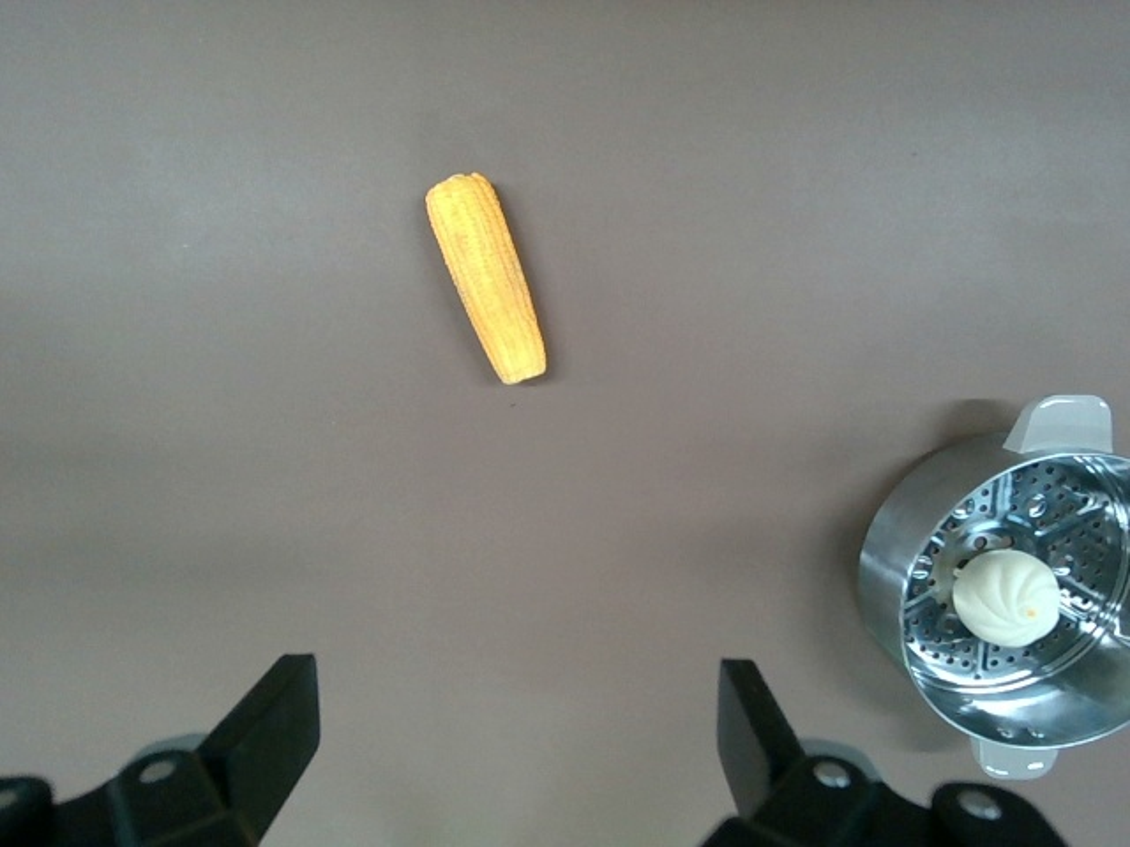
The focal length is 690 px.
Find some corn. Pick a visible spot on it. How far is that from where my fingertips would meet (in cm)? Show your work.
Where the fingertips would meet: pixel (524, 674), depth ≈ 16.4 cm
Corn: pixel (465, 212), depth ≈ 47.7 cm
Ahead = object depth − fingertip depth = 47.7 − 16.4 = 31.3 cm
Right of the fingertips ≈ -6.2 cm
Down from the fingertips ≈ -20.9 cm
Total distance = √(ahead² + right² + down²) = √(31.3² + (-6.2)² + (-20.9)²) = 38.1 cm
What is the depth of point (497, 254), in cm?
48.5
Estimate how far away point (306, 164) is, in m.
0.511
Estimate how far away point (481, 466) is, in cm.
56.0
